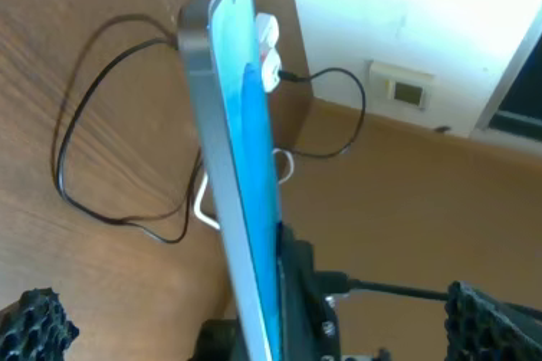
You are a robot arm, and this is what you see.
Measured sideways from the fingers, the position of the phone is 0.8 cm to the left.
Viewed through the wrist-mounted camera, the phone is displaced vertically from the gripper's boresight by 4.7 cm up.
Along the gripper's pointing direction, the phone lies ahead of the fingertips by 3.4 cm.
